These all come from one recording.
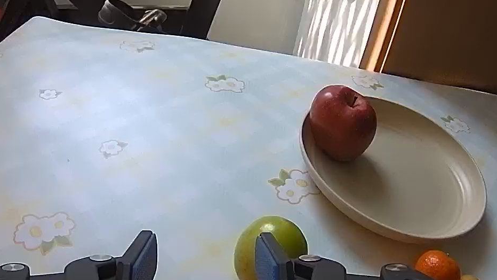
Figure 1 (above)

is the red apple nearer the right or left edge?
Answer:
Right
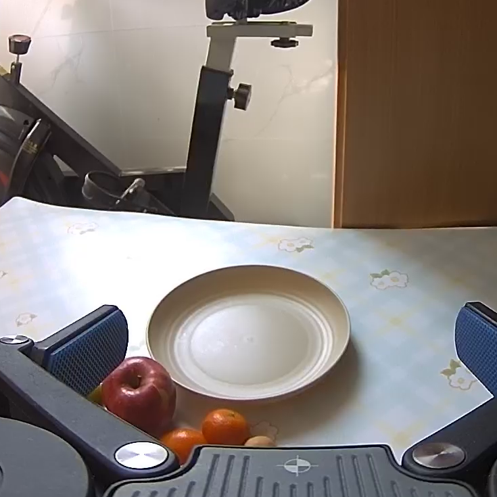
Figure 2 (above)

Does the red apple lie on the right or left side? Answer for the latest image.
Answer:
Left
